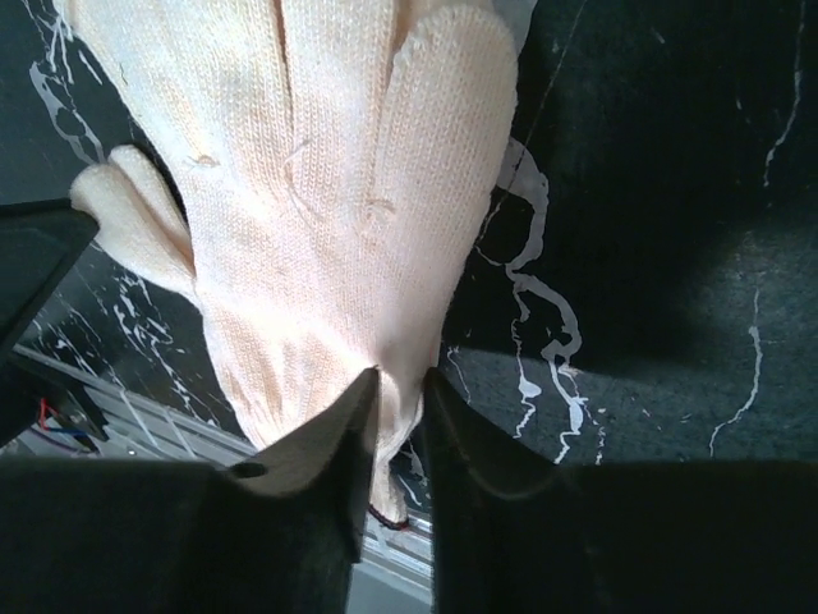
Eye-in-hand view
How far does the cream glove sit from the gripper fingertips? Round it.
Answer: 3 in
